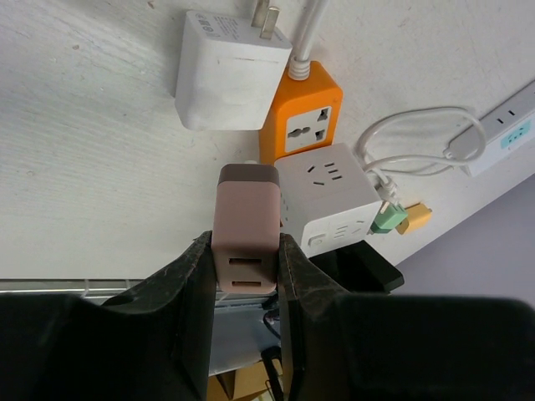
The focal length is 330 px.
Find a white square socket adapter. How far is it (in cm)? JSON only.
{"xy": [331, 202], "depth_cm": 21.8}
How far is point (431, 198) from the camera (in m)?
0.528
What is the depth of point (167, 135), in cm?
22.9
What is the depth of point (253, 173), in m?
0.139
